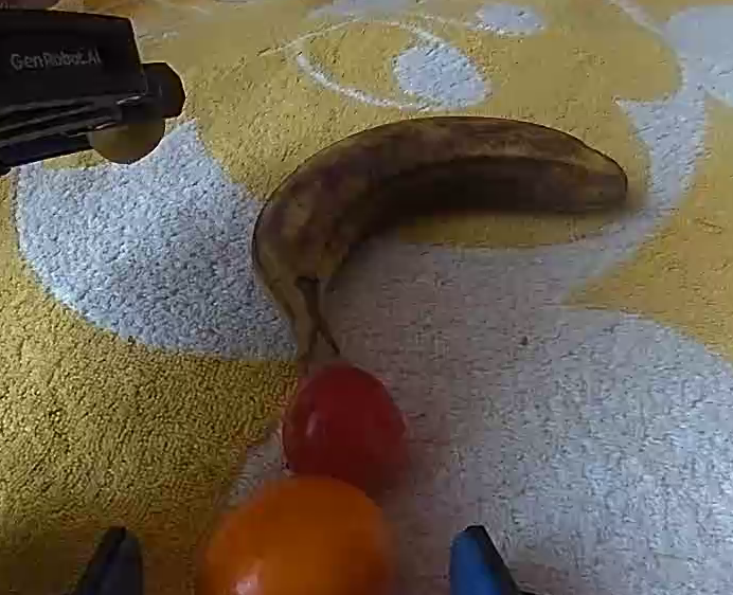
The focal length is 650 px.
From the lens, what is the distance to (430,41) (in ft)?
0.97

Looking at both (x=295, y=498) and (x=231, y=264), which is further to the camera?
(x=231, y=264)

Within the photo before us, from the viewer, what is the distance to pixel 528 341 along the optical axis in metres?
0.17

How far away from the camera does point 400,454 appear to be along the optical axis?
140 millimetres

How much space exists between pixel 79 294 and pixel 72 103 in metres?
0.12

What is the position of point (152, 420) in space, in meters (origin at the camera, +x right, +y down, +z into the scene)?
(-0.058, 0.033, 0.169)

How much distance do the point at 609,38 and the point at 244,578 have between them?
28.8cm

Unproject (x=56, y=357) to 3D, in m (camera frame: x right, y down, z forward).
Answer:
(-0.099, 0.018, 0.192)

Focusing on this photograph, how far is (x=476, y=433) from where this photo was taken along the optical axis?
0.15m

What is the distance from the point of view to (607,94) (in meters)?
0.25

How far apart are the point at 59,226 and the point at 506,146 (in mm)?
177

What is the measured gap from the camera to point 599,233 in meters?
0.20

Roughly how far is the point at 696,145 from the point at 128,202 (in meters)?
0.22

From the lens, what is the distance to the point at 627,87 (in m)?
0.25

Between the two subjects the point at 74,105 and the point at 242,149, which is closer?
the point at 74,105

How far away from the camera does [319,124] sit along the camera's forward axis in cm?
26.7

